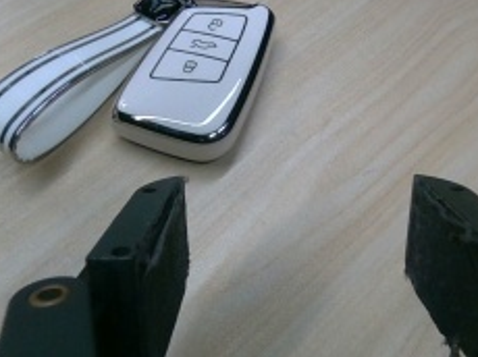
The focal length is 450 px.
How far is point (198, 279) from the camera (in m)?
0.13
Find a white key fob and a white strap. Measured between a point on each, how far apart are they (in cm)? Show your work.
White key fob: pixel (186, 98), depth: about 14.2 cm
White strap: pixel (38, 104), depth: about 13.2 cm
Offset across the image: about 4.2 cm
Depth offset = 14.2 - 13.2 = 1.0 cm
Distance = sqrt(offset across the image^2 + depth offset^2) = sqrt(4.2^2 + 1.0^2) = 4.3 cm
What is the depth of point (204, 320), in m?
0.12
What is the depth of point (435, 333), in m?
0.13
